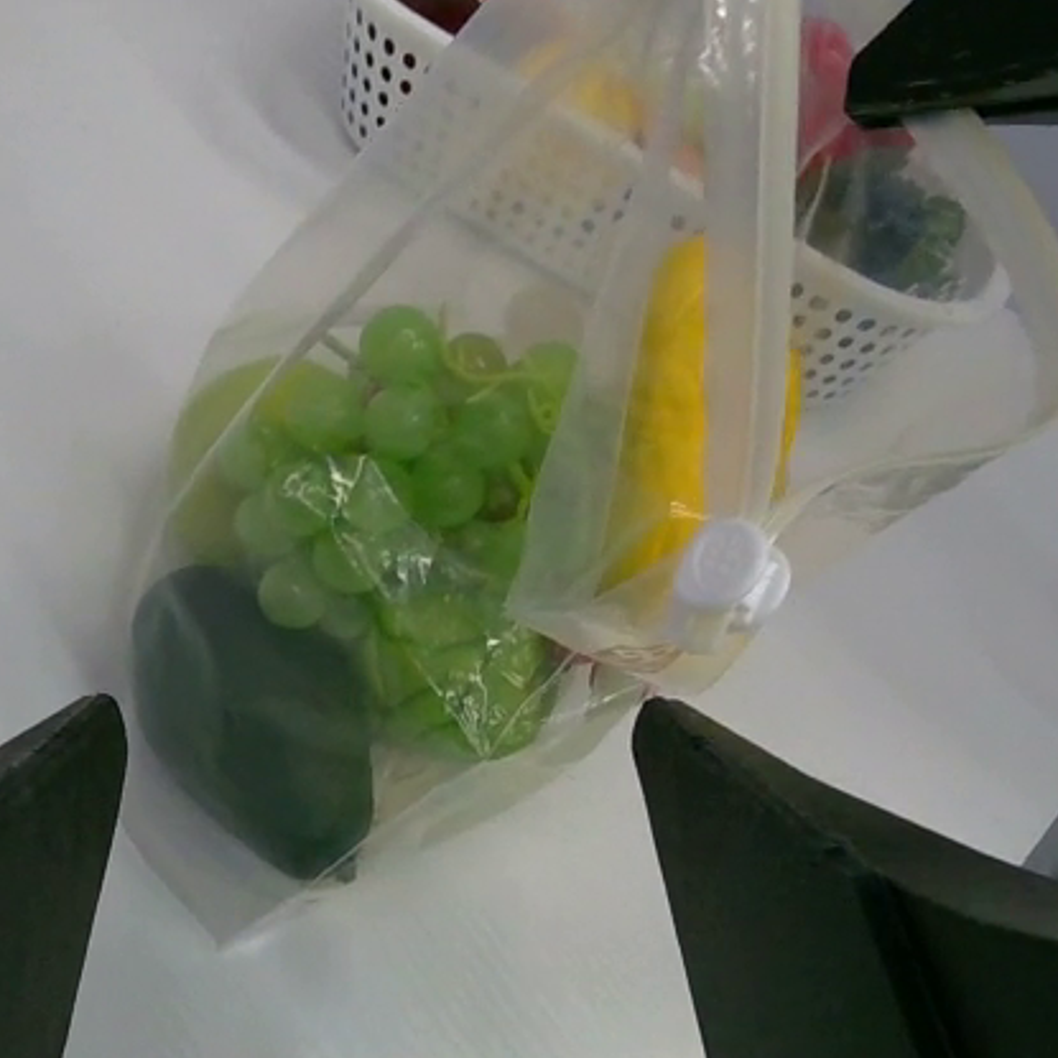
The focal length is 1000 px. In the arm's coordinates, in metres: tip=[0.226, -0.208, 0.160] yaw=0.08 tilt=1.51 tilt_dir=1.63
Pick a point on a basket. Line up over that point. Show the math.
Basket: at (837, 299)
Going straight down, the gripper lands at: (236, 997)
Offset right in the picture ~ 0.212 m
Offset up in the picture ~ 0.280 m
Picture right, in the arm's axes = (cos(yaw), sin(yaw)) = (cos(0.08), sin(0.08)) = (0.997, 0.080)
Picture up, in the arm's axes = (-sin(yaw), cos(yaw)) = (-0.080, 0.997)
Move = offset right * picture right + offset up * picture up = 0.212 * (0.997, 0.080) + 0.280 * (-0.080, 0.997) = (0.189, 0.296) m
New position = tip + move = (0.226, -0.208) + (0.189, 0.296) = (0.415, 0.088) m
Distance to move = sqrt(0.189**2 + 0.296**2) = 0.351 m
Already lined up (within 0.02 m)? 0.351 >= 0.02, so no
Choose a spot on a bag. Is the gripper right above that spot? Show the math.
Bag: at (373, 676)
Going straight down, the gripper lands at: (236, 997)
Offset right in the picture ~ 0.017 m
Offset up in the picture ~ 0.059 m
Picture right, in the arm's axes = (cos(yaw), sin(yaw)) = (cos(0.08), sin(0.08)) = (0.997, 0.080)
Picture up, in the arm's axes = (-sin(yaw), cos(yaw)) = (-0.080, 0.997)
Move = offset right * picture right + offset up * picture up = 0.017 * (0.997, 0.080) + 0.059 * (-0.080, 0.997) = (0.012, 0.060) m
New position = tip + move = (0.226, -0.208) + (0.012, 0.060) = (0.238, -0.148) m
Distance to move = sqrt(0.012**2 + 0.060**2) = 0.061 m
Lined up (within 0.02 m)? 0.061 >= 0.02, so no
